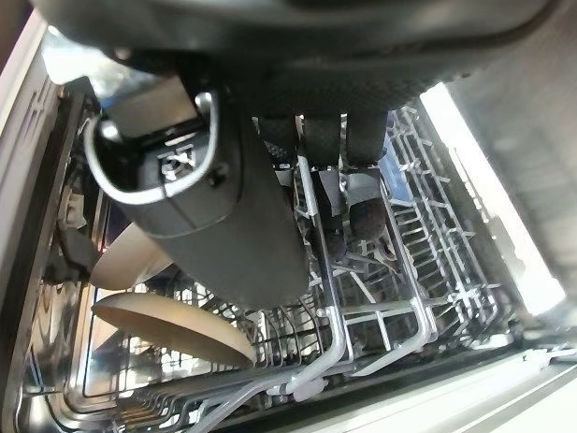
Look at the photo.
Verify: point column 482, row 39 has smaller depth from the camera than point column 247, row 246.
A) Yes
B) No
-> A
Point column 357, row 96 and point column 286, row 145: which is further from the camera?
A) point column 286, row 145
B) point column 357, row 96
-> A
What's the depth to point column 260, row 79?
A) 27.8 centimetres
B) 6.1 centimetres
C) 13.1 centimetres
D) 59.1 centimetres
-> B
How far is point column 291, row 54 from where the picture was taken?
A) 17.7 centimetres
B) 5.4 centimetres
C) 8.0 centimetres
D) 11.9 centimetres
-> B
